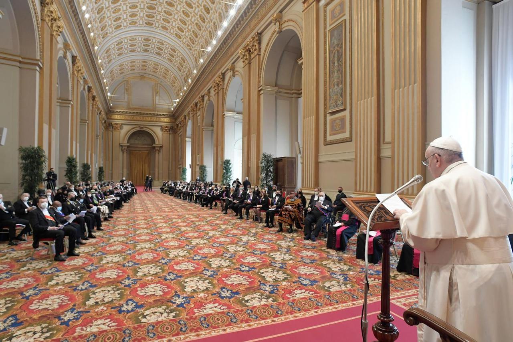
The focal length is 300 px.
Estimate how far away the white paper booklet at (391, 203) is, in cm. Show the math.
Edges: (375, 194), (411, 210)
Real span across the view ≈ 29.3 cm
Apparent span = √((411 − 375)² + (210 − 194)²) = 39 px
Depth = focal length × real span / apparent span = 300 × 29.3 / 39 = 225.4 cm
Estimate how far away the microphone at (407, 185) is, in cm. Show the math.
Edges: (392, 193), (422, 176)
Real span across the view ≈ 21.9 cm
Apparent span = √((422 − 392)² + (193 − 176)²) = 34 px
Depth = focal length × real span / apparent span = 300 × 21.9 / 34 = 193.2 cm
